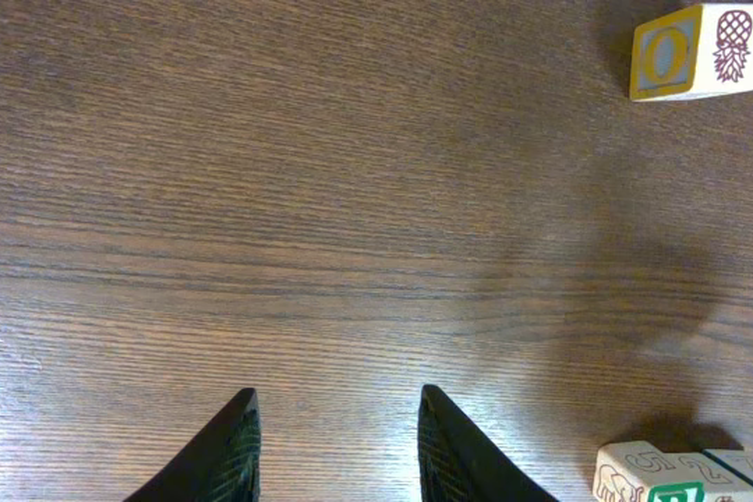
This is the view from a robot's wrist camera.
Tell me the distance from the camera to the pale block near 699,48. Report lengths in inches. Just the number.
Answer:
6
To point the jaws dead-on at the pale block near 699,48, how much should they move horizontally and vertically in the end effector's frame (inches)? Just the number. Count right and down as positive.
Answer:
(5, -3)
